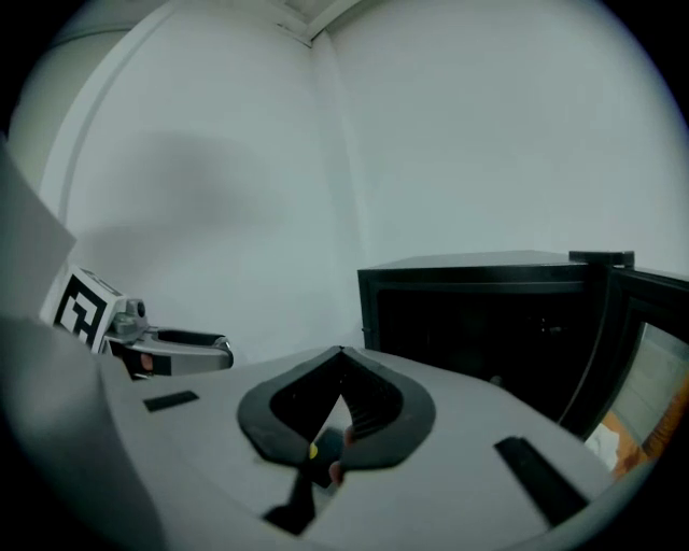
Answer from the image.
Question: I'm trying to tell which is farther from the camera, the surface at (266, 173) or the surface at (310, 216).
Answer: surface at (310, 216)

Question: Judging by depth only, is the surface at (270, 185) nearer to the viewer than the surface at (369, 278)? (yes/no)
Answer: no

Question: Of the two, the surface at (381, 141) and the surface at (338, 343), which one is farther back?
Answer: surface at (338, 343)

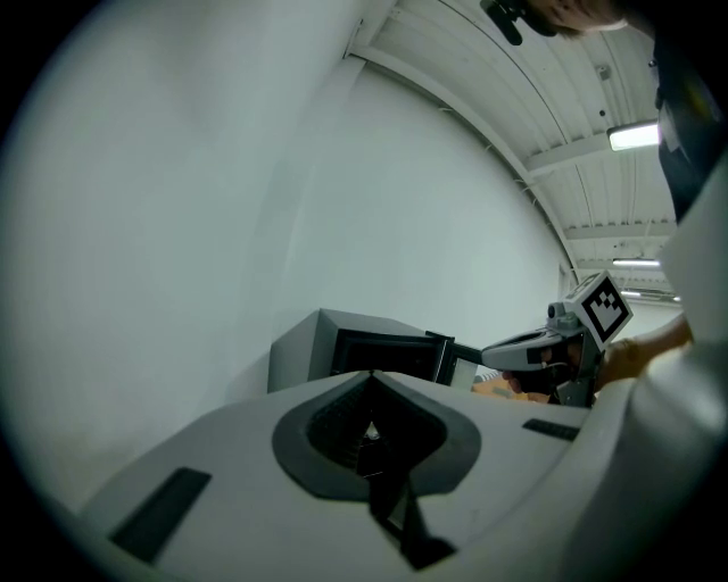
Question: I'm trying to tell which is farther from the camera, the surface at (436, 210) or the surface at (237, 292).
Answer: surface at (436, 210)

Question: Judging by depth only, is the surface at (446, 136) nearer to the viewer than the surface at (241, 291)? (yes/no)
Answer: no

Question: Of the two, the surface at (297, 166) and the surface at (433, 152), which one is farther back?
Answer: surface at (433, 152)

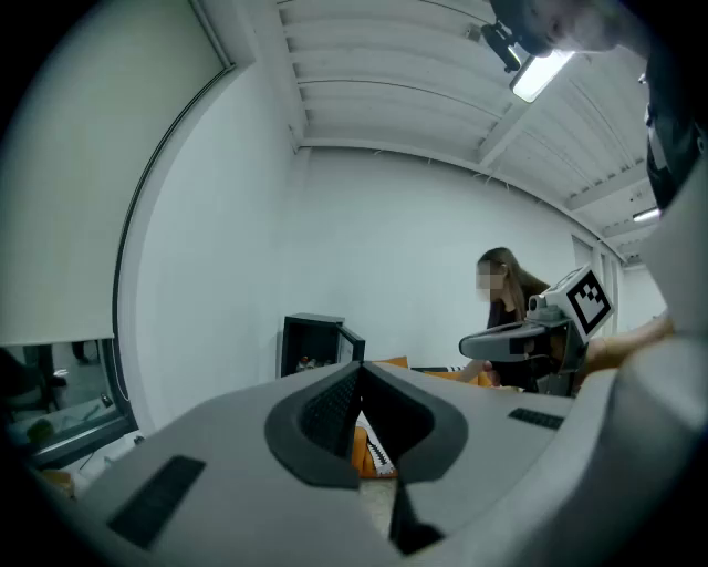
Question: I'm trying to tell which is farther from the camera, the surface at (440, 168) or the surface at (308, 336).
Answer: surface at (440, 168)

Question: Of the two, the surface at (252, 247) and the surface at (371, 223), which one is farther back?
Answer: surface at (371, 223)

